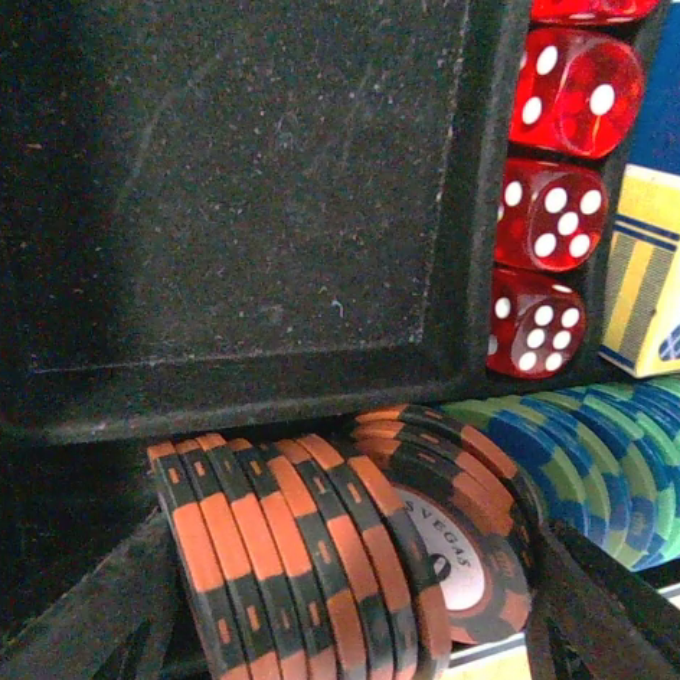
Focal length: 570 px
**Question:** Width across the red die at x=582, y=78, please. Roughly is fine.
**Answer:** Looks like 2 cm.

